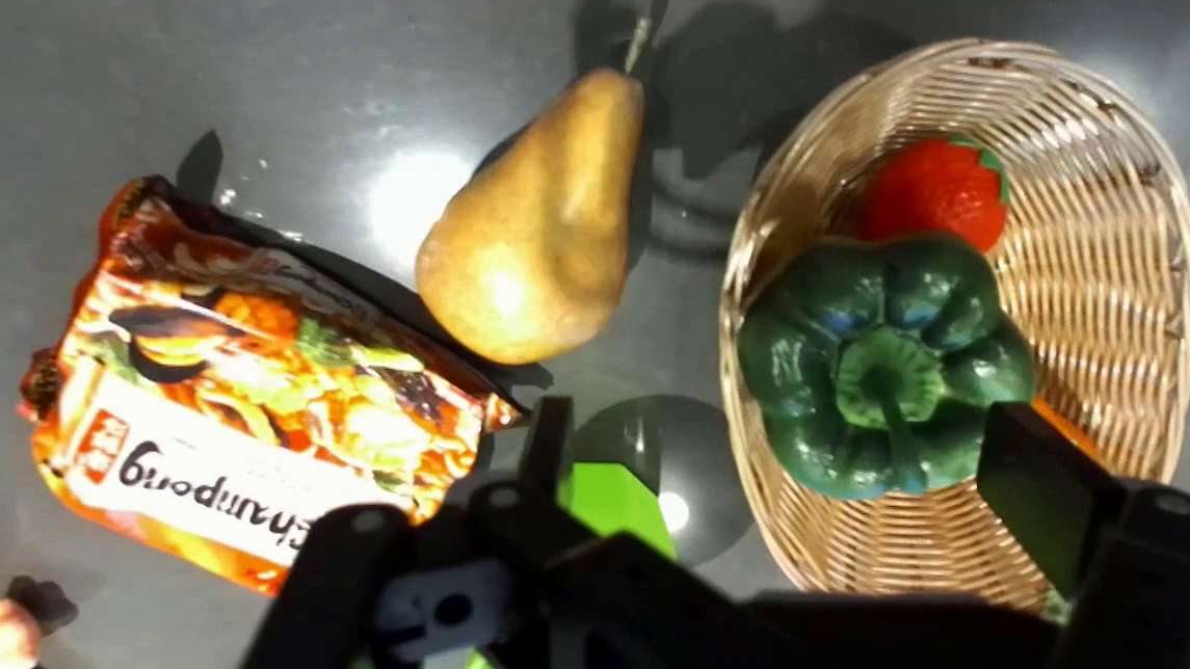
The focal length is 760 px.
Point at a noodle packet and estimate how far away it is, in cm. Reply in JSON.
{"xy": [267, 389], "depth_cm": 27.5}
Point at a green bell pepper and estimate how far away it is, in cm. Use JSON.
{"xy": [884, 362], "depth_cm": 20.6}
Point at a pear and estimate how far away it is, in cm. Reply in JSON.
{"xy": [541, 228], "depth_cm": 23.5}
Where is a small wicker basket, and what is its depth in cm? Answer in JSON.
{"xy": [1129, 316], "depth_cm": 27.8}
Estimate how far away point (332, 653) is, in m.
0.083
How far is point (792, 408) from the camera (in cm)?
21.4
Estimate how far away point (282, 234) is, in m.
0.291
